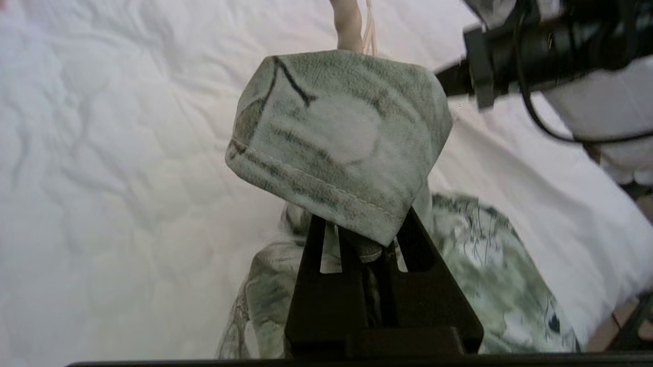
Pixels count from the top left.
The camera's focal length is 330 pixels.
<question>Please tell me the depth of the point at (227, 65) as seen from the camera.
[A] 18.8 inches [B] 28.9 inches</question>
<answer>[A]</answer>
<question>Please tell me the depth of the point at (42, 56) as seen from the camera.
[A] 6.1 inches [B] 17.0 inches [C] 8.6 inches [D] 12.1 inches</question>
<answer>[B]</answer>
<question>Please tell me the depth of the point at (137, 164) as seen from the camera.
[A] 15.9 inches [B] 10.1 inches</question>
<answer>[A]</answer>
